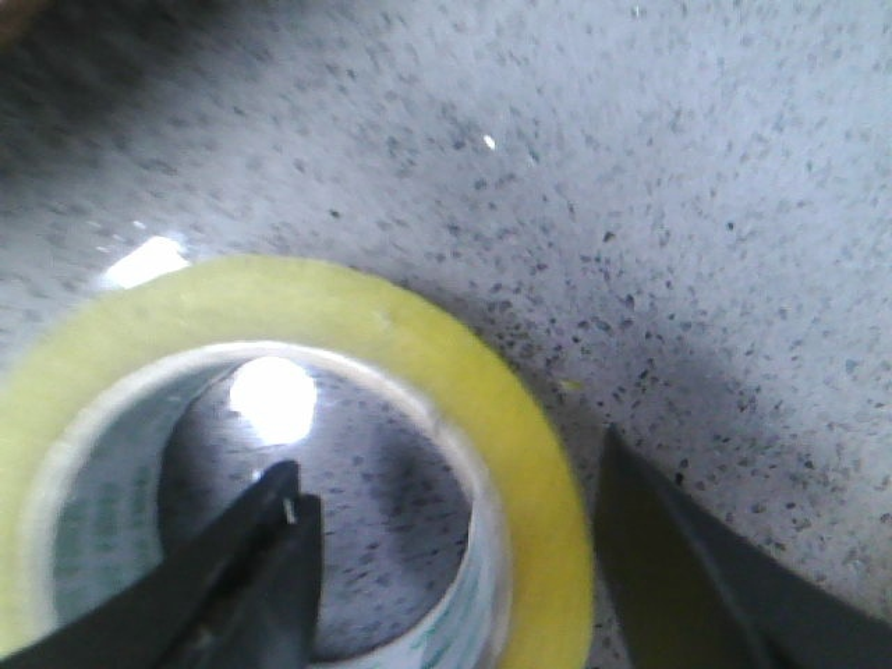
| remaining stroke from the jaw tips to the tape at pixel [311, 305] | 1cm |
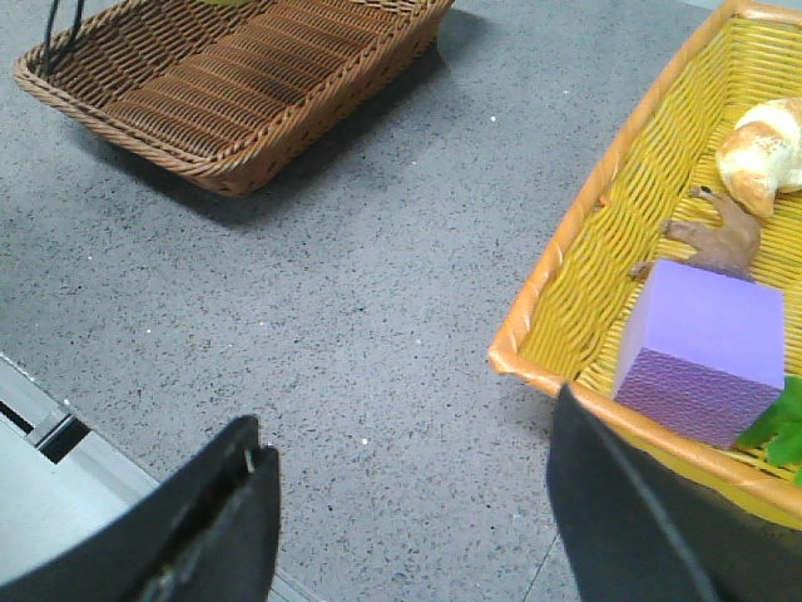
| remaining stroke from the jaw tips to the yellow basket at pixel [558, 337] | 20cm |
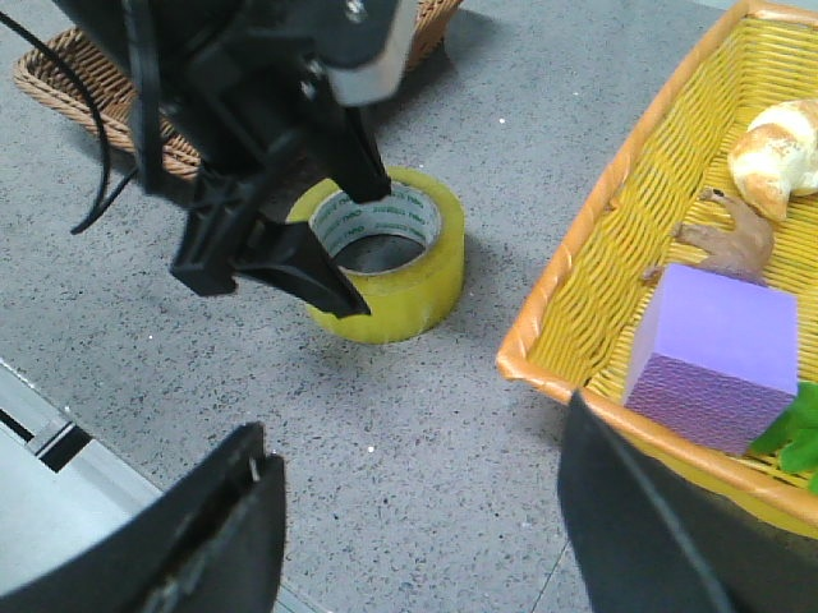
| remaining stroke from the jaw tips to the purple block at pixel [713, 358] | 15cm |
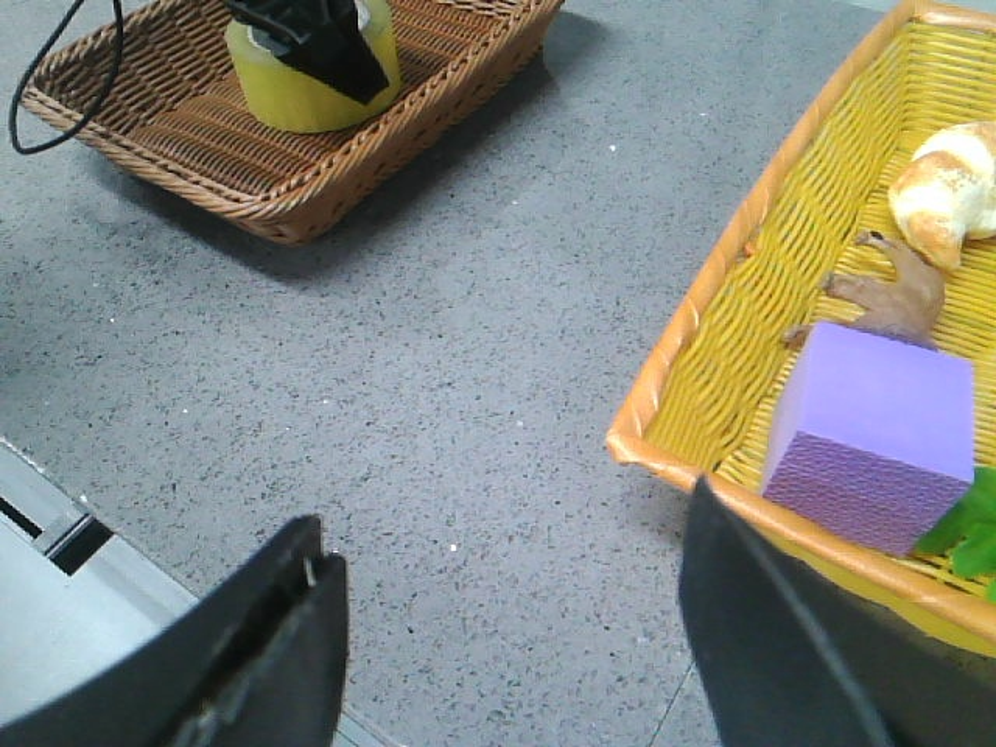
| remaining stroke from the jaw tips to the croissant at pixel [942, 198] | 31cm |
